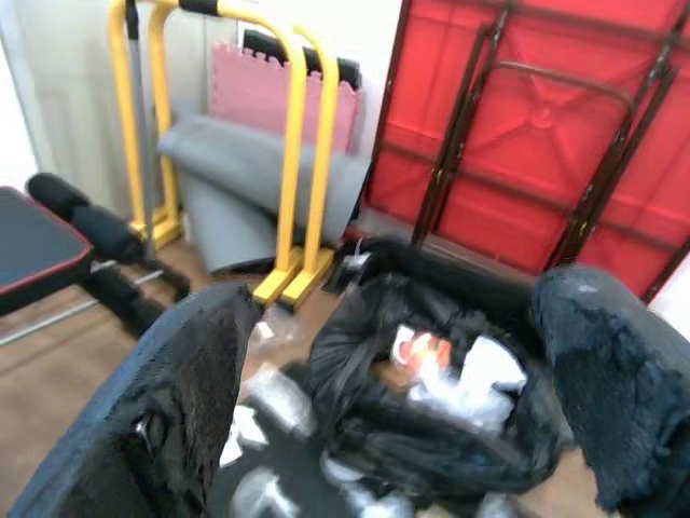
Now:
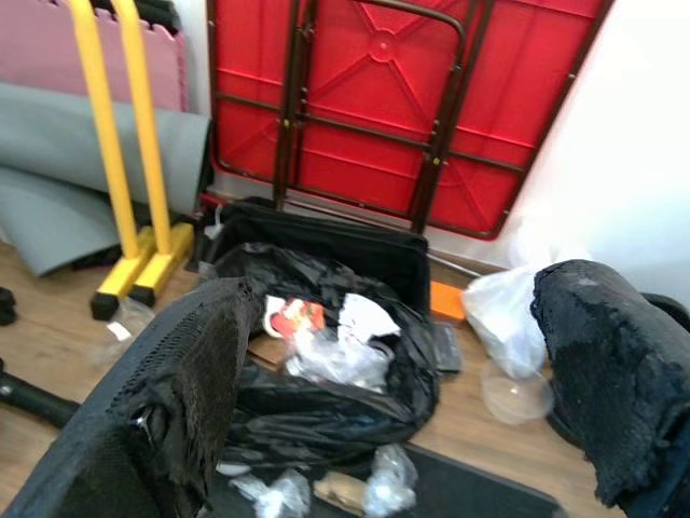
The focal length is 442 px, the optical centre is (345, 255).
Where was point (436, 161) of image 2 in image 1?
[584, 225]
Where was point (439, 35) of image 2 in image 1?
[605, 108]
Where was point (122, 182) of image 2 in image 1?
[290, 207]
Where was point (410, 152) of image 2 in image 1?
[556, 214]
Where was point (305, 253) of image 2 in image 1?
[440, 292]
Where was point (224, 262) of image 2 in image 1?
[368, 288]
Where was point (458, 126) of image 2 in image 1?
[613, 196]
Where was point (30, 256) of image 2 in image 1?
[208, 255]
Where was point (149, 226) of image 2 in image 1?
[300, 246]
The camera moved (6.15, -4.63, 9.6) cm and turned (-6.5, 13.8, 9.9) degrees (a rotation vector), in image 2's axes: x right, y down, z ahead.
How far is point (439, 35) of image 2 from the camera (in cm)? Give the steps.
In image 1: (605, 108)
Lens distortion: small
Corrected for the turn = (605, 108) rotated by (6.5, -13.8, -9.9) degrees = (456, 35)
Shift in x = 456 − 439 = 17 px
Pixels from centre = 456 − 345 = 111 px
Depth = (focal length × move right − pixels from centre × move ahead) / shift = (442 × 6.15 − 111 × 9.6) / 17 = (2718.3 − 1065.6) / 17 = 1652.7 / 17 = 97.2 cm
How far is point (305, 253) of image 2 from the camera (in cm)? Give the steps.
In image 1: (440, 292)
Lens distortion: small
Corrected for the turn = (440, 292) rotated by (6.5, -13.8, -9.9) degrees = (333, 234)
Shift in x = 333 − 305 = 28 px
Pixels from centre = 333 − 345 = -12 px
Depth = (focal length × move right − pixels from centre × move ahead) / shift = (442 × 6.15 − (-12) × 9.6) / 28 = (2718.3 − (-115.2)) / 28 = 2833.5 / 28 = 101.2 cm
